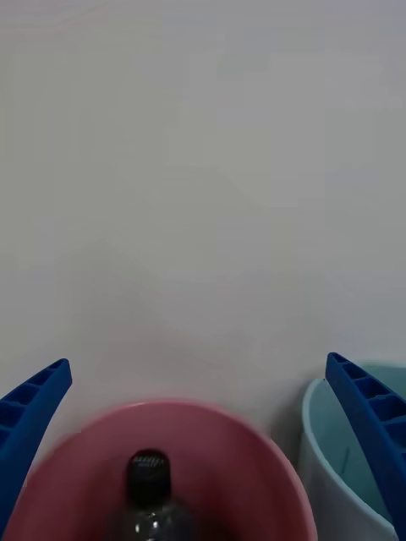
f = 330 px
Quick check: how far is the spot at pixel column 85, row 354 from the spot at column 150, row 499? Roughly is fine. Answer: 11 cm
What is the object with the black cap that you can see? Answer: It looks like a bottle.
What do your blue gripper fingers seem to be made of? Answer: They seem to be made of plastic or a similar flexible material.
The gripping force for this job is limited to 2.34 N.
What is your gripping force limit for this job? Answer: My gripping force limit is 2.34 N.
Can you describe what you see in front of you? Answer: I see a pinkish-red round container with a black-capped bottle inside, a light blue container to its right, a plain pale surface, and my two blue gripper fingers at the edges.
